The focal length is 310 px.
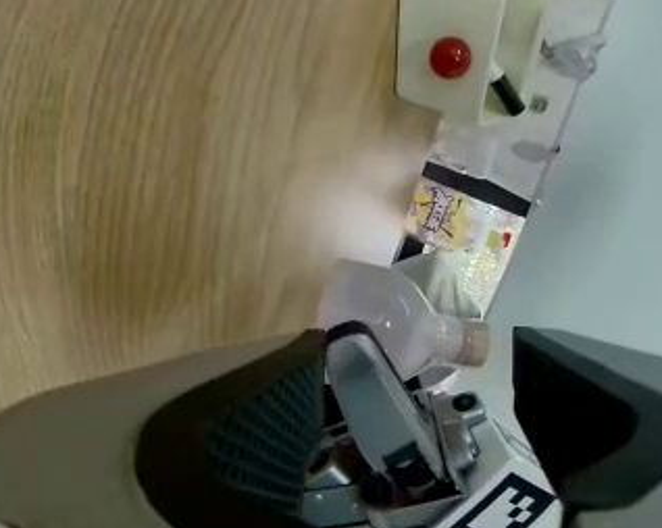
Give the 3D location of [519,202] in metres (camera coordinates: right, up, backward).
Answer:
(0.362, 0.108, -0.527)

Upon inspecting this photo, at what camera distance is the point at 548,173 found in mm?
453

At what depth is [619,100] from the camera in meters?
0.37

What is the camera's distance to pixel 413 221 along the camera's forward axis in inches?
20.05

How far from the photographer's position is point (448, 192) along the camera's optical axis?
490 mm

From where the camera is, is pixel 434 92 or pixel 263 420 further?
pixel 434 92

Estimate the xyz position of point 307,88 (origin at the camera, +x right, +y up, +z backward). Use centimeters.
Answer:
(-1.9, 10.1, -16.9)

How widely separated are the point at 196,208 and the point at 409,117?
9.71 inches

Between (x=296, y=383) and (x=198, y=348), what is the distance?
5.80 inches

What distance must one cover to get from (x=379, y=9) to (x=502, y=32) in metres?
0.11

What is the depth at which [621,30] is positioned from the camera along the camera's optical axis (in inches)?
12.70

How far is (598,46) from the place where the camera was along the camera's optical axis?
10.53 inches

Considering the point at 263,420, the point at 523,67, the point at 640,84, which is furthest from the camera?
the point at 640,84

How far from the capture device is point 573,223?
1.590 ft

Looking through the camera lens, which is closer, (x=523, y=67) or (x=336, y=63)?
(x=336, y=63)

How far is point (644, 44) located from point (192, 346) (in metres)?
0.83

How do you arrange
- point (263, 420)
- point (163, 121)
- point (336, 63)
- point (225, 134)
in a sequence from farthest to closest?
point (336, 63) > point (225, 134) > point (163, 121) > point (263, 420)

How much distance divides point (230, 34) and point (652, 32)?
766mm

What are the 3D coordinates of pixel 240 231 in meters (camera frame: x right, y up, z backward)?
(-0.054, 0.018, -0.193)

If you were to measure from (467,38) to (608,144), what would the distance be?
0.49 m

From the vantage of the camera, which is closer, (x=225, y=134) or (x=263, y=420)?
(x=263, y=420)

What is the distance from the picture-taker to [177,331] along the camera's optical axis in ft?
0.62

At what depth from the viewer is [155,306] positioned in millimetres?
166
